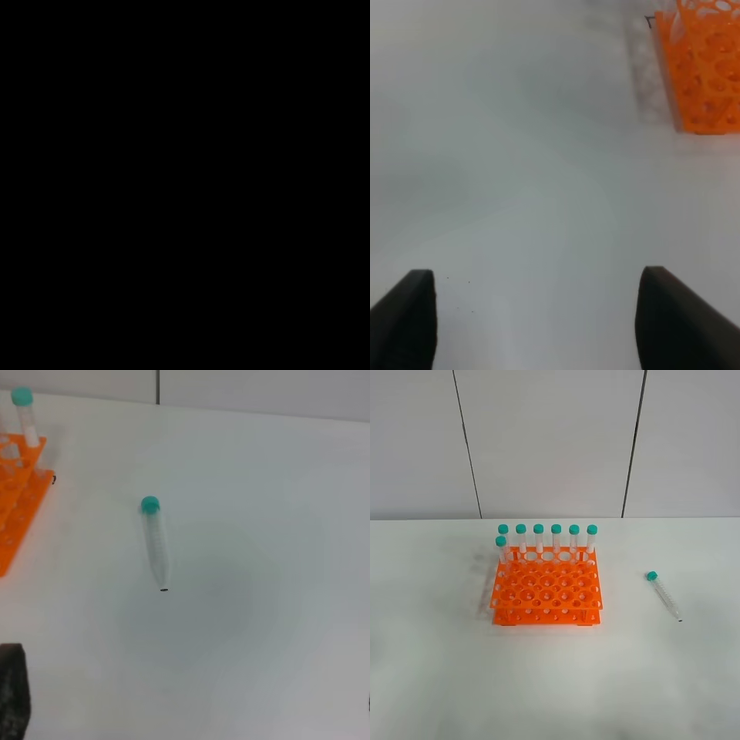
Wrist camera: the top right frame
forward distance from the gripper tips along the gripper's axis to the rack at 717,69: 10.5 inches
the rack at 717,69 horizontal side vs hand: Right
